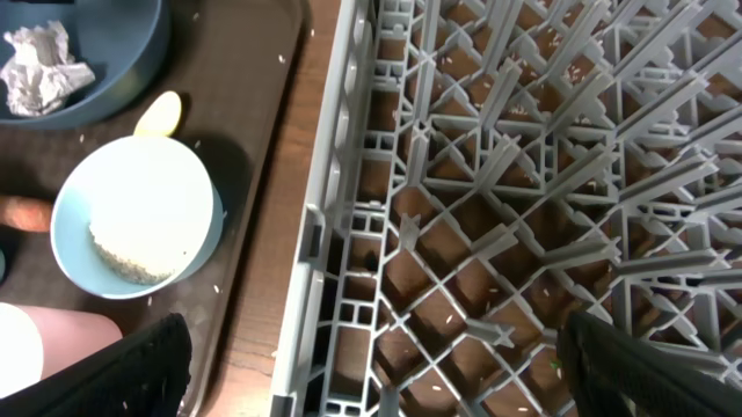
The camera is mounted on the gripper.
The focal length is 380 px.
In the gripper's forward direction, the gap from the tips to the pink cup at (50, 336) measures 0.096m.
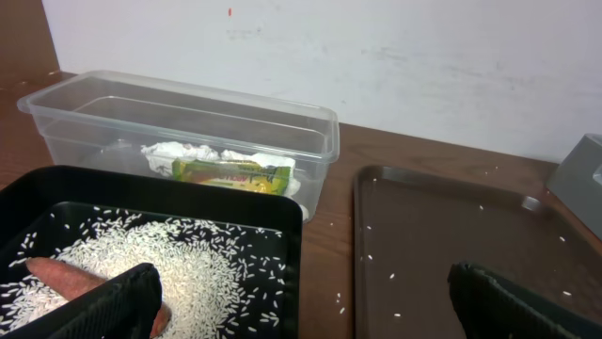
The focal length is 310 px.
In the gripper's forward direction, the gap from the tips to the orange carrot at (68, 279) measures 0.098m.
